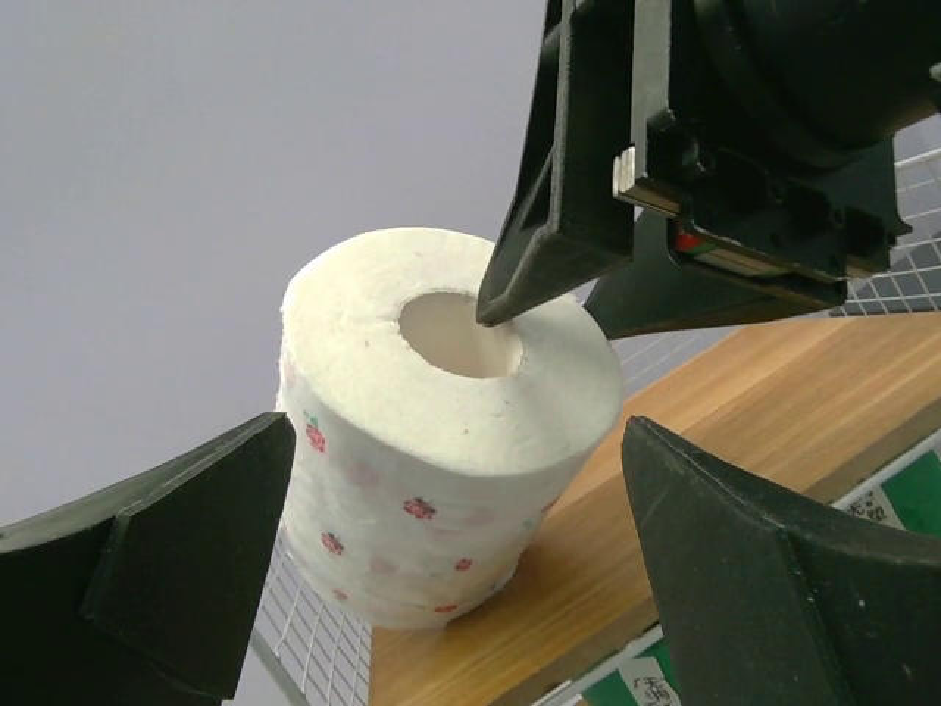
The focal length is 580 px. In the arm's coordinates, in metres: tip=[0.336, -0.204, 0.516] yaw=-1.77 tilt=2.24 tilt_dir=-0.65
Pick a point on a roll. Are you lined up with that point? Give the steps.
Roll: pixel (446, 427)
Spot straight below the gripper: (462, 455)
Offset right in the image ≈ -0.001 m
Offset up in the image ≈ 0.007 m
Image right, in the arm's axes = (cos(yaw), sin(yaw)) = (cos(-1.77), sin(-1.77)) = (-0.198, -0.980)
Image up, in the arm's axes = (-sin(yaw), cos(yaw)) = (0.980, -0.198)
Move = offset right × image right + offset up × image up = -0.001 × (-0.198, -0.980) + 0.007 × (0.980, -0.198) = (0.007, 0.000) m
New position = tip + move = (0.336, -0.204) + (0.007, 0.000) = (0.343, -0.204) m
Length of the move = √(0.007² + 0.000²) = 0.007 m
Lined up (within 0.02 m)? 0.007 < 0.02, so yes
